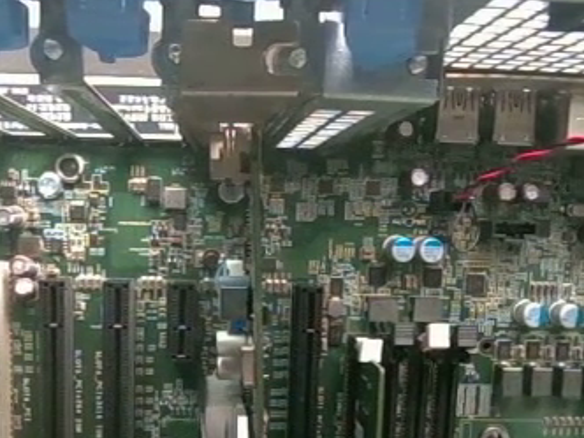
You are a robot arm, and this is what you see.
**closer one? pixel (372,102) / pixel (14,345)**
Pixel (372,102).

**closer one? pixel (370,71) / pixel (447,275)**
Pixel (370,71).

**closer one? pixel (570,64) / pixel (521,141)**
Pixel (570,64).

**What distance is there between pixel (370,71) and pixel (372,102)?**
0.2 inches.

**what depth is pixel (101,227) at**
8.8 inches.

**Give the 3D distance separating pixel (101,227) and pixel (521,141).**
5.4 inches.

